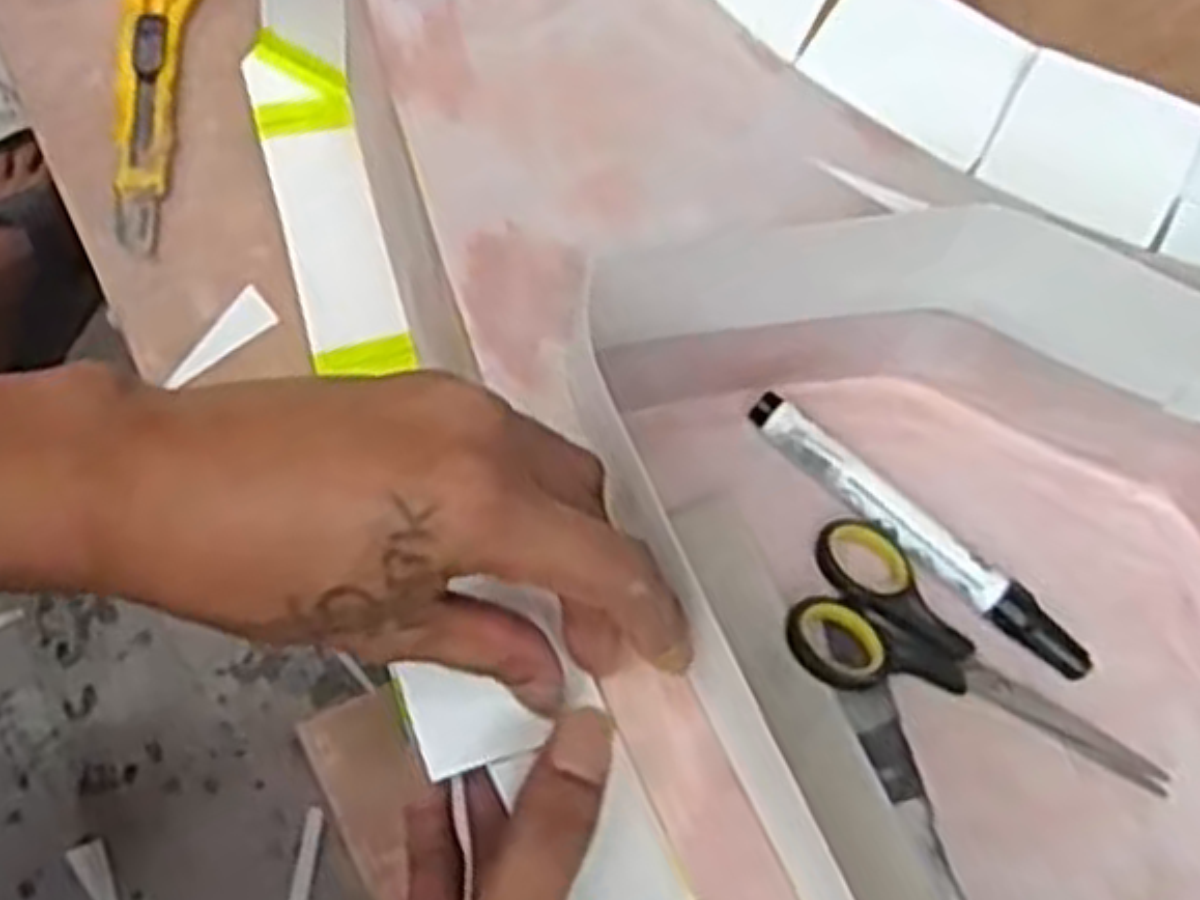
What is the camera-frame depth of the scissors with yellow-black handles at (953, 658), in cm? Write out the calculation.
Opposite edges: (834, 520), (1161, 796)
Real span parallel to the image plane ≈ 14.8 cm
Span in pixels = √((1161 − 834)² + (796 − 520)²) = 428 px
Focal length ≈ 1390 px
Depth = focal length × real span ÷ span in pixels = 1390 × 14.8 ÷ 428 = 48.1 cm
